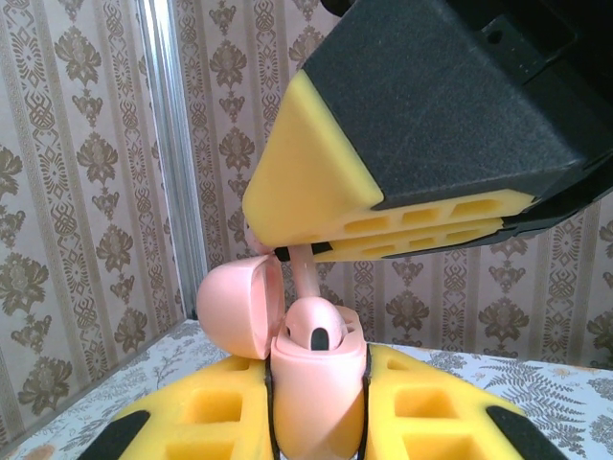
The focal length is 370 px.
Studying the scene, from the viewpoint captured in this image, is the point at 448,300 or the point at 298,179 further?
the point at 448,300

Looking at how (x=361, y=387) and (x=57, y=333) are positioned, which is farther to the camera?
(x=57, y=333)

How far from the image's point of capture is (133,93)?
59.1 cm

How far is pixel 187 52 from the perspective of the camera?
0.622m

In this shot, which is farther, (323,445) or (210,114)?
(210,114)

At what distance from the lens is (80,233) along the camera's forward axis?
0.510 meters

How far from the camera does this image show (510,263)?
53.1cm

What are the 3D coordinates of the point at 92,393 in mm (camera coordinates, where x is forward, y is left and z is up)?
(479, 282, -211)

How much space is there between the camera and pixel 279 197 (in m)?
0.087

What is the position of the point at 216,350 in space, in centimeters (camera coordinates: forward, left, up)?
(56.3, 14.0, -18.1)

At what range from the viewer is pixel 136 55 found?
0.592m

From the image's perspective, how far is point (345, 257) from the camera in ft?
0.363

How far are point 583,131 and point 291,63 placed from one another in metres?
0.566

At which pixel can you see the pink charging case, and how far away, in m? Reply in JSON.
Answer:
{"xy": [321, 398], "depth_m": 0.068}

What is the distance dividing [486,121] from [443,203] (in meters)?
0.016

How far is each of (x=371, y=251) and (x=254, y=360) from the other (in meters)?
0.051

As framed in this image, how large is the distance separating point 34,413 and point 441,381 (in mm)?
565

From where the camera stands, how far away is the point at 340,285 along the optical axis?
633 millimetres
